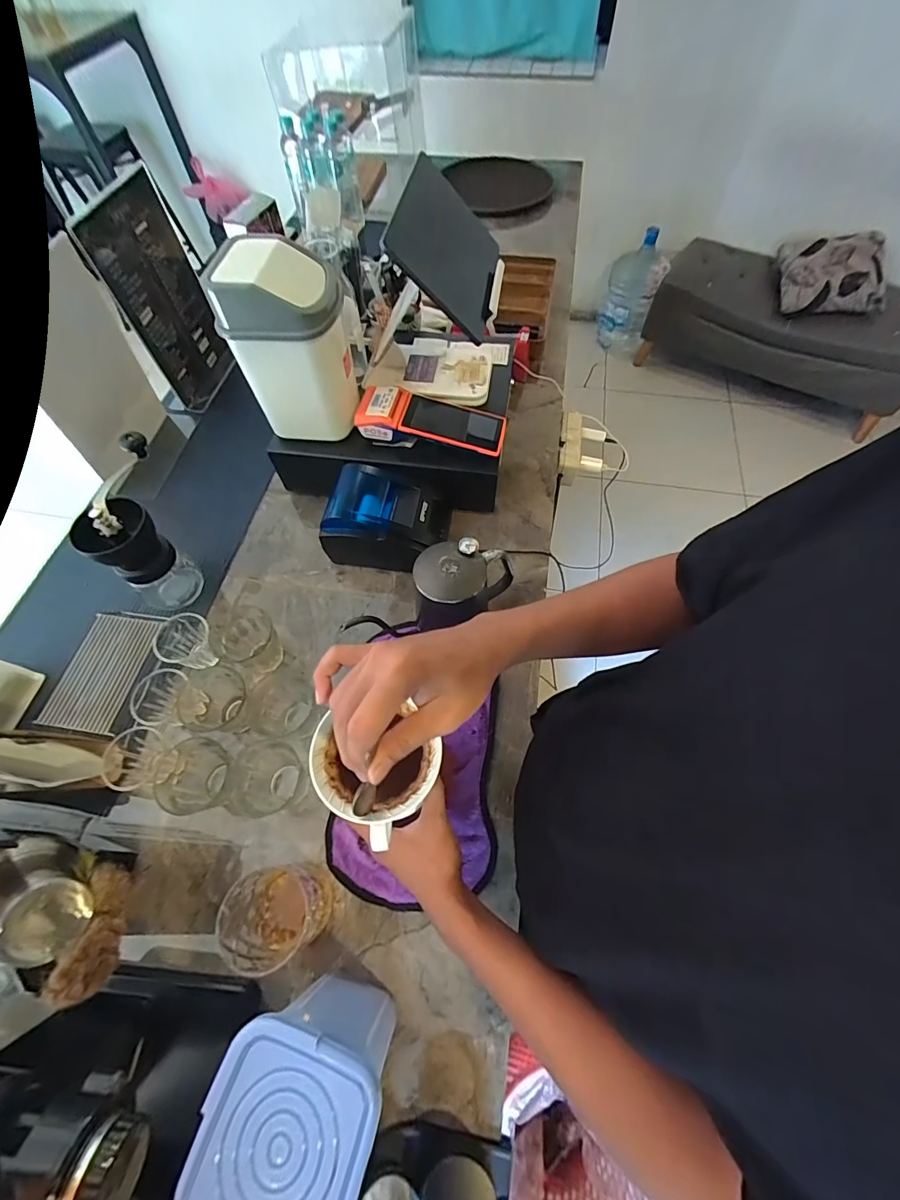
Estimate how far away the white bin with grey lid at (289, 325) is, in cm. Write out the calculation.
Opposite edges: (257, 234), (320, 441)
Real size ~ 29.0 cm
Apparent size = sqrt((320 - 257)**2 + (441 - 234)**2) = 216 px
Focal length ~ 440 px
Distance from the camera = focal length * real size / apparent size = 440 * 29.0 / 216 = 59.1 cm
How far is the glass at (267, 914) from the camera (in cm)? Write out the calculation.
Opposite edges: (215, 918), (330, 918)
Real size ~ 11.7 cm
Apparent size = 330 - 215 = 115 px
Distance from the camera = focal length * real size / apparent size = 440 * 11.7 / 115 = 44.8 cm
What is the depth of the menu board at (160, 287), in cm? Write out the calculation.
Opposite edges: (101, 193), (219, 387)
Real size ~ 39.8 cm
Apparent size = sqrt((219 - 101)**2 + (387 - 193)**2) = 227 px
Distance from the camera = focal length * real size / apparent size = 440 * 39.8 / 227 = 77.1 cm
